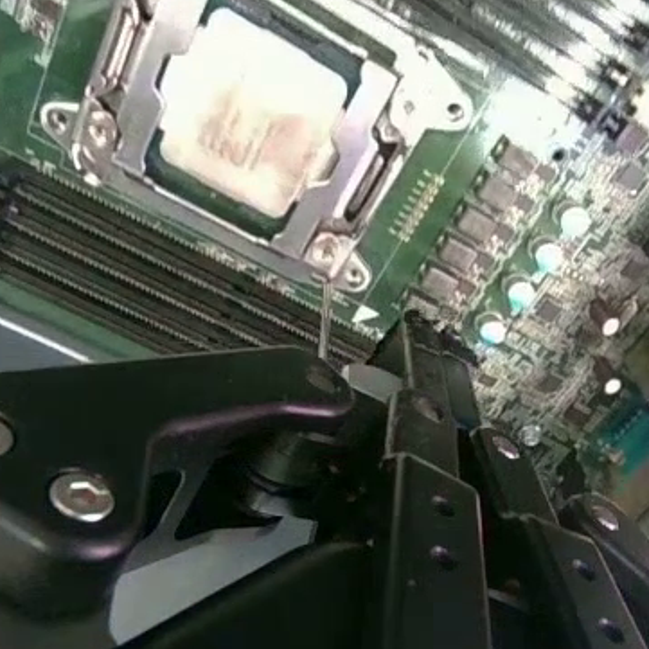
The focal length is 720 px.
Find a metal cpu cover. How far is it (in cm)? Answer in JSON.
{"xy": [322, 202], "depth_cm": 20.1}
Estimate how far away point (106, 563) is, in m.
0.067
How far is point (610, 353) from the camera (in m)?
0.233
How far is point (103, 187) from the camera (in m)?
0.205
